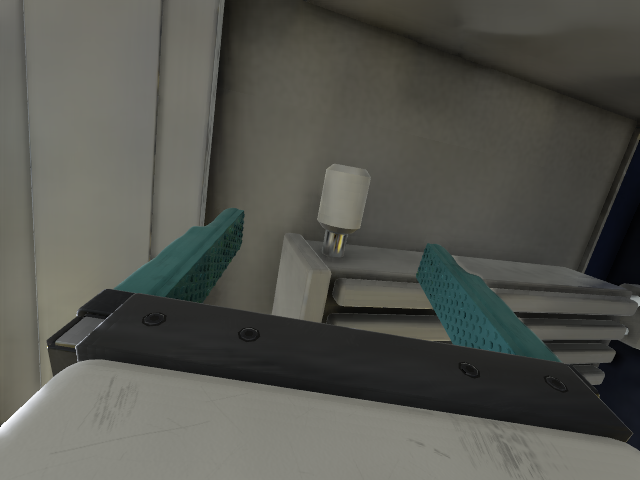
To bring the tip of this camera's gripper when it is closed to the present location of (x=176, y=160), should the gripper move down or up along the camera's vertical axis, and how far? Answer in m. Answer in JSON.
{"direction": "up", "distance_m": 0.069}

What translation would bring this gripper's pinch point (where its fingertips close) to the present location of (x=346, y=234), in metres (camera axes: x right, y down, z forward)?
(0.017, -0.008, 0.102)

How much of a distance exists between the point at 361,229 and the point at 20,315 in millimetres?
348

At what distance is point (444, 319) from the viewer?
5.69 inches

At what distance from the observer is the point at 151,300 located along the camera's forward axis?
0.072m

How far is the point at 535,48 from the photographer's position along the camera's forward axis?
0.318 metres

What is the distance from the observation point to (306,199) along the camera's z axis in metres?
0.369

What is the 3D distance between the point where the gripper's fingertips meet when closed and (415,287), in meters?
0.122

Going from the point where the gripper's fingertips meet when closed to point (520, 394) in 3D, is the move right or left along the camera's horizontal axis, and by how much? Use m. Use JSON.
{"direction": "right", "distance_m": 0.035}

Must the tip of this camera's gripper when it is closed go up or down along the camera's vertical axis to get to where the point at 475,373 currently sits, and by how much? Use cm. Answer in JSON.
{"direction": "down", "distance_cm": 2.7}

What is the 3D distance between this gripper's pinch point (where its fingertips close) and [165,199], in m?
0.161

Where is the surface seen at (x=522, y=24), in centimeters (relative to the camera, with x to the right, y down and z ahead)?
(18.7, -19.9, 28.0)

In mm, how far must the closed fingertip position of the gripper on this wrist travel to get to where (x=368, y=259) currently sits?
129

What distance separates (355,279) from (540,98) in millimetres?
393

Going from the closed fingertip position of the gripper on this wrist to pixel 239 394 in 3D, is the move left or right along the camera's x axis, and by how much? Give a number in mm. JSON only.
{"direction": "left", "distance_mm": 22}

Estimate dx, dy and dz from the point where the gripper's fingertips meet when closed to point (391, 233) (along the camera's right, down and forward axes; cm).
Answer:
(9.0, -1.2, 23.1)

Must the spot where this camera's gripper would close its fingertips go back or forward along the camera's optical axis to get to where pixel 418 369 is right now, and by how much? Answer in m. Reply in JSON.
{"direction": "back", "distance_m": 0.119}

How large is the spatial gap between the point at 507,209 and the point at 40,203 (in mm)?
549

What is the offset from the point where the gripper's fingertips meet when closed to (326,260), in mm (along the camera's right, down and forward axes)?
(-2, 16, 92)

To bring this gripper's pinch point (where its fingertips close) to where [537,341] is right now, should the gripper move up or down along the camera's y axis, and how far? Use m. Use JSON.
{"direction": "down", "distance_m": 0.032}
